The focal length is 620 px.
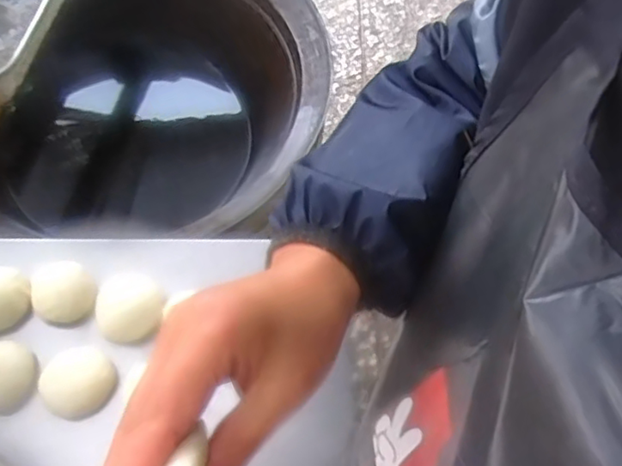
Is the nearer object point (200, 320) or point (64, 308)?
point (200, 320)

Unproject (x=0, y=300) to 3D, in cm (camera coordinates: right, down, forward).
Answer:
(-26.9, 5.9, 52.7)

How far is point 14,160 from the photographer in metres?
1.28

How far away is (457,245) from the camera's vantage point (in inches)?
10.87

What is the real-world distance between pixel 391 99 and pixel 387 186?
0.237 feet

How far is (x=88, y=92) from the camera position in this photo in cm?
125.4

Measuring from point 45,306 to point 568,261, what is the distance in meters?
0.47

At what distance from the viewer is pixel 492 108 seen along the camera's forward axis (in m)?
0.26

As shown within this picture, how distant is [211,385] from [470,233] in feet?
0.41

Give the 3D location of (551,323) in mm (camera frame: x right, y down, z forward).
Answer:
(67, 25, 172)

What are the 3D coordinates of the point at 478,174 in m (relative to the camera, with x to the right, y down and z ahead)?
(0.071, -0.025, 0.265)

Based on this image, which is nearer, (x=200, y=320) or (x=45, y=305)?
(x=200, y=320)

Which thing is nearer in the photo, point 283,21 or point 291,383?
point 291,383

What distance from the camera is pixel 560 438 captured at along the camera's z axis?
0.552 ft

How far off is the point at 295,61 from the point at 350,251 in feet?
2.22

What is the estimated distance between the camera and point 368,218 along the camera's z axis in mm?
270

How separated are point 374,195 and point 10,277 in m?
0.40

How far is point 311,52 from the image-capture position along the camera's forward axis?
0.88 metres

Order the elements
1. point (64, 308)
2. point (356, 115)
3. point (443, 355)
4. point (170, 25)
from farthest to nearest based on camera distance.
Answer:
point (170, 25), point (64, 308), point (356, 115), point (443, 355)

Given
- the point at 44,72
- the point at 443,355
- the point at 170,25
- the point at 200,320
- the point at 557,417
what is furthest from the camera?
the point at 44,72

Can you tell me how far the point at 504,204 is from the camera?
0.24 meters

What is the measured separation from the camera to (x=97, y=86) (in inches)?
49.59

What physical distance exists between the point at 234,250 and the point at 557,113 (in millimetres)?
392
